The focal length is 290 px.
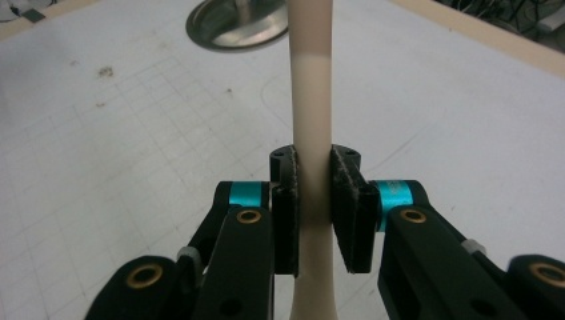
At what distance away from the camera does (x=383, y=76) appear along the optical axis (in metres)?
0.294

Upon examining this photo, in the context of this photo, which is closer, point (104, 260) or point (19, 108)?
point (104, 260)

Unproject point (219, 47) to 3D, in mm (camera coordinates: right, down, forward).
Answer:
(-74, -132, 339)

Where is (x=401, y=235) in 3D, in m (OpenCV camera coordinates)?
(0.026, 0.016, 0.062)

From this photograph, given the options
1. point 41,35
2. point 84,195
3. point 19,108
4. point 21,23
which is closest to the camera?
point 84,195

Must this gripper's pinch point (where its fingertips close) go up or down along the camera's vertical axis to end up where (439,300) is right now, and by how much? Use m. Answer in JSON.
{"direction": "down", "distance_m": 0.017}

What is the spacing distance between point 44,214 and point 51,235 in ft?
0.076

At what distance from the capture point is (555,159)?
22.7cm

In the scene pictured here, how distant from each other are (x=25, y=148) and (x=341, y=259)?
30.8 cm

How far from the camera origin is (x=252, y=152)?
0.253 metres

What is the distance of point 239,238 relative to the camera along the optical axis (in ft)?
0.203

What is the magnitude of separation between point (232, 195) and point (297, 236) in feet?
0.072

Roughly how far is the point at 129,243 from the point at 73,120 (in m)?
0.162

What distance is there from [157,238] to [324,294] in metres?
0.150

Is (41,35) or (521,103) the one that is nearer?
(521,103)

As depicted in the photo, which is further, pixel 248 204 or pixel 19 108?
pixel 19 108

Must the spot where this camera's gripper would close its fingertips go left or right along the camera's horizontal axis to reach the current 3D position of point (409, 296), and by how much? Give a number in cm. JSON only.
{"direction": "right", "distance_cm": 1.9}

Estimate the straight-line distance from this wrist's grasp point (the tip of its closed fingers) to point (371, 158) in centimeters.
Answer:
14.4

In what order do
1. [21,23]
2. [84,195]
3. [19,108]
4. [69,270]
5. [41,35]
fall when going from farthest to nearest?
[21,23]
[41,35]
[19,108]
[84,195]
[69,270]

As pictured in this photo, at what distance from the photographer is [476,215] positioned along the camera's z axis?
207 millimetres

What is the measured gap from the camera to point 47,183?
252mm

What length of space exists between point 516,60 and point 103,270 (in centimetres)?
41.7

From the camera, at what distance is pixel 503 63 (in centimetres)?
29.1

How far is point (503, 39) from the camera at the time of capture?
0.313 metres

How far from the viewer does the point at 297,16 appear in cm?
9.2

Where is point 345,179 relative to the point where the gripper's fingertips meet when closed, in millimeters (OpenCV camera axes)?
(10, -1, -29)

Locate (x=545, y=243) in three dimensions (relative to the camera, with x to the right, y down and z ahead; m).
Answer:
(0.176, 0.056, 0.192)
